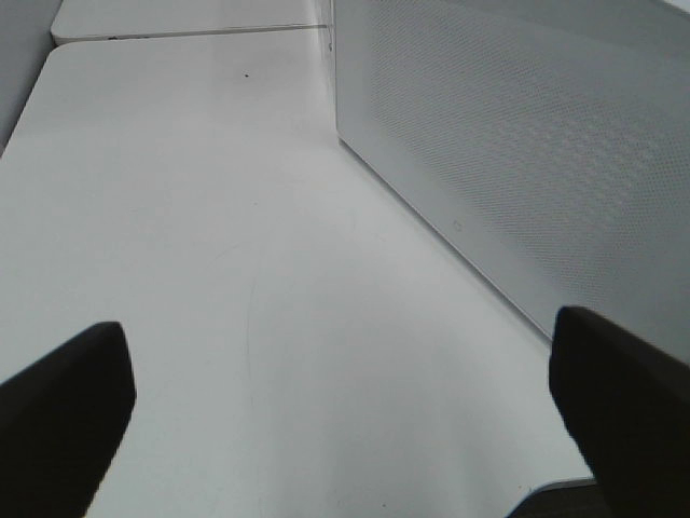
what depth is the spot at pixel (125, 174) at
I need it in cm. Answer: Approximately 53.1 cm
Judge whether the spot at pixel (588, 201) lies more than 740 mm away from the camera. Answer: No
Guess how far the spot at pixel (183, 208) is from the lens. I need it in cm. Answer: Approximately 49.8 cm
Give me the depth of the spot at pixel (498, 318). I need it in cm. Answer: Approximately 41.5 cm
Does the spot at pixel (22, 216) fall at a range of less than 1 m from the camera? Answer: Yes
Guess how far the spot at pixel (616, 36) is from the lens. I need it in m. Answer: Approximately 0.251 m
